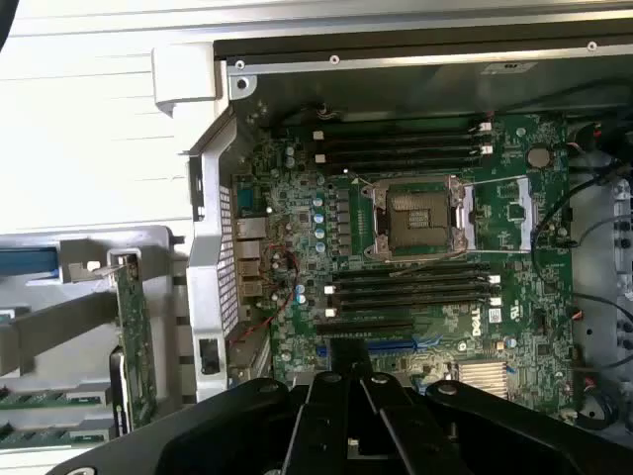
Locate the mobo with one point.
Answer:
(416, 247)

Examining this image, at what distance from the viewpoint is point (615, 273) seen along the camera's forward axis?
376mm

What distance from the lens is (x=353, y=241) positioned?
14.20 inches

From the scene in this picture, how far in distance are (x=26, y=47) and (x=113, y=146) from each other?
0.127 meters

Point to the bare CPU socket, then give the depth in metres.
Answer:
[418,218], 0.360 metres

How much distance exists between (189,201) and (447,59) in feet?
0.530

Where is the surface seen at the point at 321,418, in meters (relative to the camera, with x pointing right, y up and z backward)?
(0.001, -0.039, -0.087)

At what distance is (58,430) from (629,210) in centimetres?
57.3

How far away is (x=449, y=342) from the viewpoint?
36.7 cm

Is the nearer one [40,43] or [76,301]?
[76,301]

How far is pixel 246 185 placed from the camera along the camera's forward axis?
1.166 feet

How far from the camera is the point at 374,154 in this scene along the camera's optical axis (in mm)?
356

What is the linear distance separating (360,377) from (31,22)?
458 mm

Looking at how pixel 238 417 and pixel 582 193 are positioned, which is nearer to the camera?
pixel 238 417

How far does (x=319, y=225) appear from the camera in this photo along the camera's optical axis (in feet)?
1.179

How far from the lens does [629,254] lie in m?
0.370

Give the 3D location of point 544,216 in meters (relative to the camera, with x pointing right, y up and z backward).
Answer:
(0.213, 0.024, -0.360)

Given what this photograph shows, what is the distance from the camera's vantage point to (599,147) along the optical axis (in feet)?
1.113
